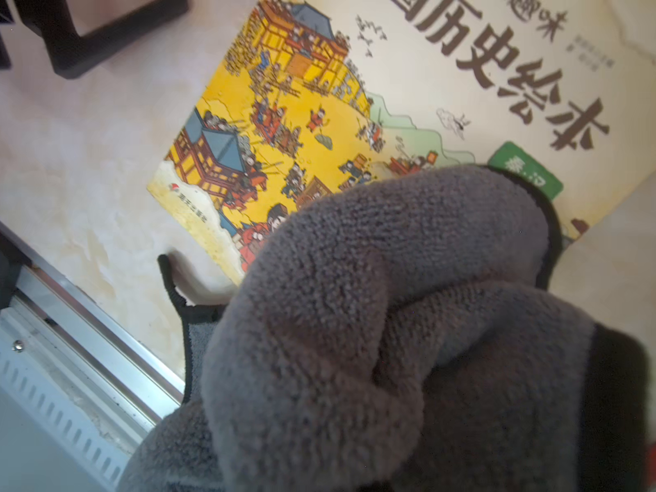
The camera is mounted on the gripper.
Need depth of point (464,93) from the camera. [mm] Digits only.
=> 135
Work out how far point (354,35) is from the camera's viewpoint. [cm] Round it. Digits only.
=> 14
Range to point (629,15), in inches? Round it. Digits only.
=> 5
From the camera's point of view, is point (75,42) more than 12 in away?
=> no
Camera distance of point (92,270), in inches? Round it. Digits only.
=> 7
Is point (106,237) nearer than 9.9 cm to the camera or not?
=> no
